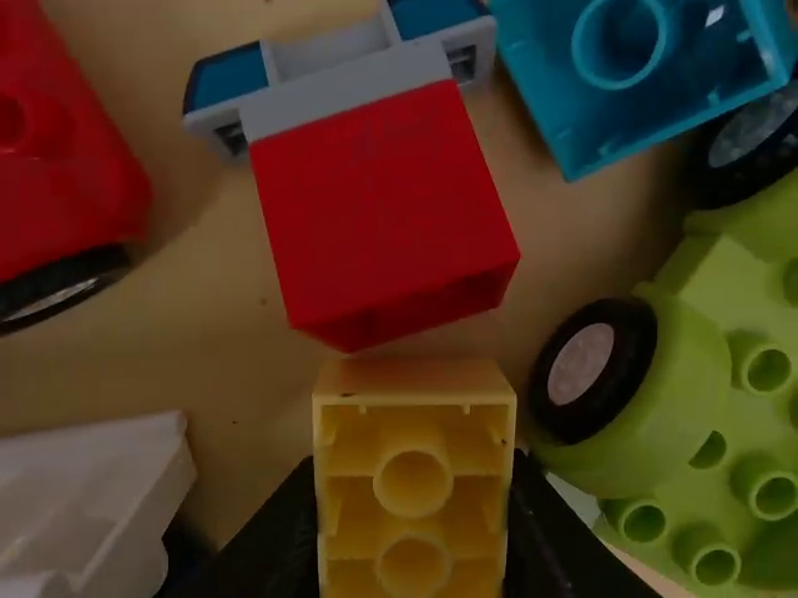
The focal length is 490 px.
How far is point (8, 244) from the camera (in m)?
0.073
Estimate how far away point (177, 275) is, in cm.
9.9
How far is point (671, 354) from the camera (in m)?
0.076
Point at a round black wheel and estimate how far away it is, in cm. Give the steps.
Location: (589, 373)
Opposite edges: (543, 428), (643, 303)
Apparent span = sqrt((643 - 543)**2 + (428 - 303)**2) = 160 px
Actual span ~ 3.0 cm
Distance from the camera = focal length * actual span / apparent span = 490 * 3.0 / 160 = 9.2 cm
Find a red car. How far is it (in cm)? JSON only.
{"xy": [76, 198], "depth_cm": 7.6}
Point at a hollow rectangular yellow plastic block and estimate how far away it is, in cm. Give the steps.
Location: (414, 435)
Opposite edges: (316, 478), (510, 478)
Apparent span = 510 - 316 = 194 px
Actual span ~ 3.1 cm
Distance from the camera = focal length * actual span / apparent span = 490 * 3.1 / 194 = 7.8 cm
